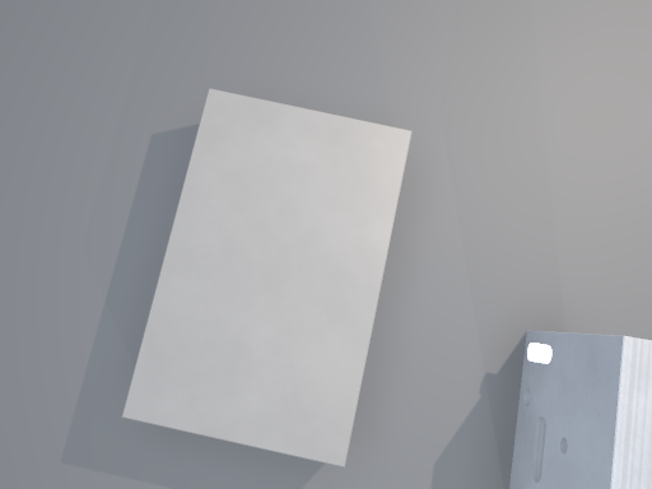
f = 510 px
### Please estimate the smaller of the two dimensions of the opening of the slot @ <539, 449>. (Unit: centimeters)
1.4

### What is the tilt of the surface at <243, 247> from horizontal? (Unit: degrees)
0

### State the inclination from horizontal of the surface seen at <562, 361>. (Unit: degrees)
90

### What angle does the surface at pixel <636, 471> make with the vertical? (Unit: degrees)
90

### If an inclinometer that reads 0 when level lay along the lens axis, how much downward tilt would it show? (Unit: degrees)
82

